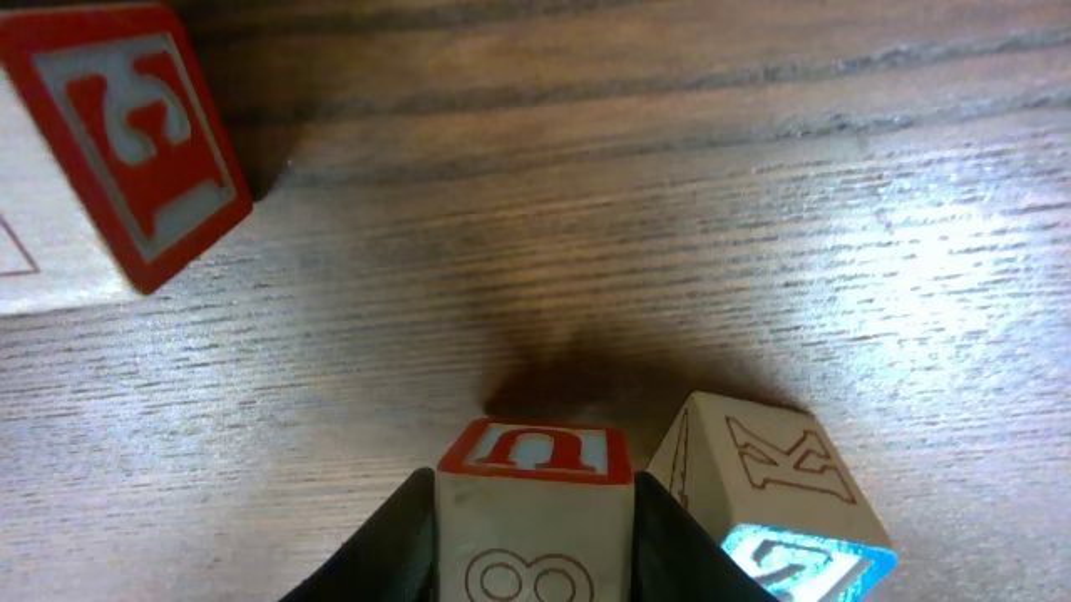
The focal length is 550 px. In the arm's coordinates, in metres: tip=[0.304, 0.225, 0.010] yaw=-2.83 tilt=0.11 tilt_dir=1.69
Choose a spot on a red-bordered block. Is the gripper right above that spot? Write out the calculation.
Red-bordered block: at (519, 450)
Going straight down, the gripper lands at: (529, 498)
Error right in the picture ≈ -0.002 m
Error up in the picture ≈ 0.010 m
Picture right, in the arm's axes = (cos(yaw), sin(yaw)) = (cos(-2.83), sin(-2.83)) = (-0.952, -0.307)
Picture up, in the arm's axes = (-sin(yaw), cos(yaw)) = (0.307, -0.952)
Move = error right * picture right + error up * picture up = -0.002 * (-0.952, -0.307) + 0.010 * (0.307, -0.952) = (0.005, -0.009) m
New position = tip + move = (0.304, 0.225) + (0.005, -0.009) = (0.309, 0.216) m
Length of the move = sqrt(0.005^2 + (-0.009)^2) = 0.010 m
Lined up (within 0.02 m)? 0.010 < 0.02, so yes
